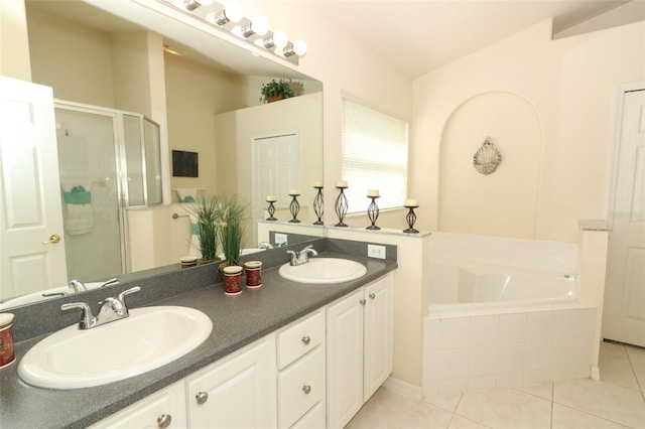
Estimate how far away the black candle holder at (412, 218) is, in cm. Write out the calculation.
Edge pixels: (411, 206), (411, 233)
Actual size ≈ 16.9 cm
Apparent size = 233 − 206 = 27 px
Focal length ≈ 320 px
Distance from the camera = focal length × actual size ÷ apparent size = 320 × 16.9 ÷ 27 = 200.3 cm
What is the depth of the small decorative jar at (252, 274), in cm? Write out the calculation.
Edge pixels: (253, 260), (253, 288)
Actual size ≈ 12.8 cm
Apparent size = 288 − 260 = 28 px
Distance from the camera = focal length × actual size ÷ apparent size = 320 × 12.8 ÷ 28 = 146.3 cm
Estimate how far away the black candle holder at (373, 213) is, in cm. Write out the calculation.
Edge pixels: (373, 196), (373, 230)
Actual size ≈ 23.6 cm
Apparent size = 230 − 196 = 34 px
Distance from the camera = focal length × actual size ÷ apparent size = 320 × 23.6 ÷ 34 = 222.1 cm
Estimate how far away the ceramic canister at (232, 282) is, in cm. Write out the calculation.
Edge pixels: (232, 265), (232, 295)
Actual size ≈ 13.1 cm
Apparent size = 295 − 265 = 30 px
Distance from the camera = focal length × actual size ÷ apparent size = 320 × 13.1 ÷ 30 = 139.7 cm
